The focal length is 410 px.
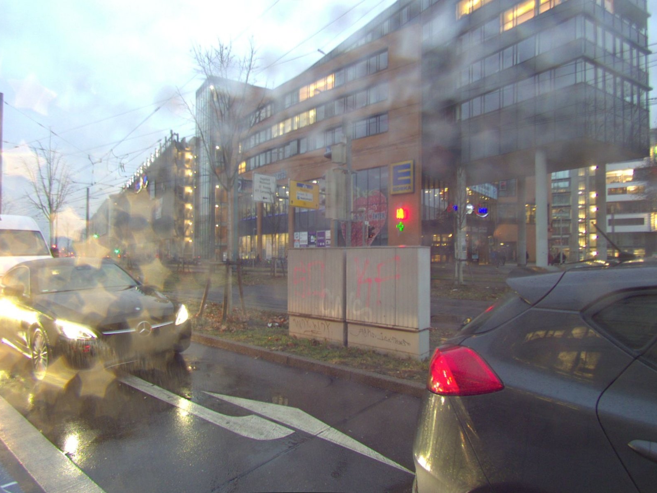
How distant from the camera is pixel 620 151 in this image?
35.4m

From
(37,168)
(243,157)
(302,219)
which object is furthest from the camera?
(302,219)

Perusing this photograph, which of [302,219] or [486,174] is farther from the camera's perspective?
[486,174]

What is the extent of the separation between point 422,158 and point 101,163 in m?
30.3

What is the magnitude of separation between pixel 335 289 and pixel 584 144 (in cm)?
3406

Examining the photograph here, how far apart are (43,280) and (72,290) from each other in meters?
1.09

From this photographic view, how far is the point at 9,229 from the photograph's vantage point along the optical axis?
9883 mm

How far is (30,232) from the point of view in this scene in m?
10.3

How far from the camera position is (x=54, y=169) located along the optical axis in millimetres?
15778

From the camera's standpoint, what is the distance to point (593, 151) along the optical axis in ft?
115

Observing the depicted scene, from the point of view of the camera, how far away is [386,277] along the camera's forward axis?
5.60m

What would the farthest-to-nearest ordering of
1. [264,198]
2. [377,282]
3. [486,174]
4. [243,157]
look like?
[486,174] → [264,198] → [243,157] → [377,282]

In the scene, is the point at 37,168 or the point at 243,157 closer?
the point at 243,157

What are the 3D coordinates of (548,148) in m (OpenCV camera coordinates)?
(17.46, -7.58, 33.87)

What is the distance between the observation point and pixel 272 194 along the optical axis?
101 feet

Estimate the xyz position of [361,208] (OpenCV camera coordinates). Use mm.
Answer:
(725, -816, 9183)

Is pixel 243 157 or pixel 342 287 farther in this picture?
pixel 243 157

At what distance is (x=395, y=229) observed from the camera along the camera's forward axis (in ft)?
134

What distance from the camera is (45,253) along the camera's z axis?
999 cm

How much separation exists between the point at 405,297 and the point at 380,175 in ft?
125

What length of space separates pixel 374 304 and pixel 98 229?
165ft

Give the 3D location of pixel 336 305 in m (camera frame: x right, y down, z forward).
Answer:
(0.11, 0.85, 6.11)

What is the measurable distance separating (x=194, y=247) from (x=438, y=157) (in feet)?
147
